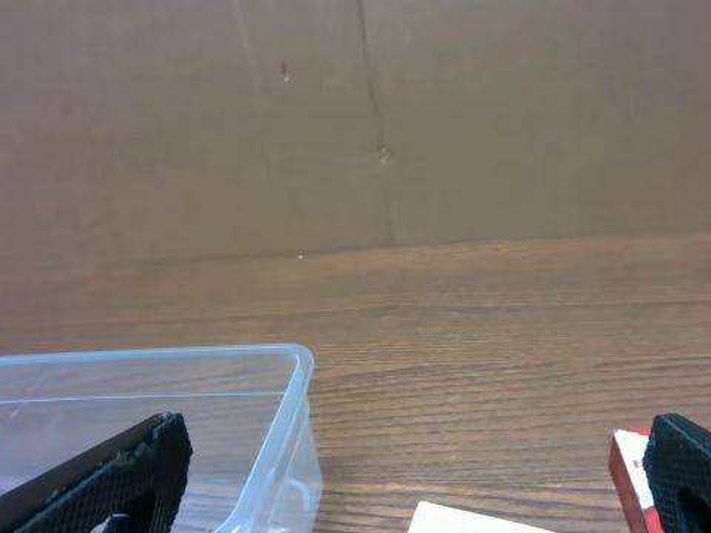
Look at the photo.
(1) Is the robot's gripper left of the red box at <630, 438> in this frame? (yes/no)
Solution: yes
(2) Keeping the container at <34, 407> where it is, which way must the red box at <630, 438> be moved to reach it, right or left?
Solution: left
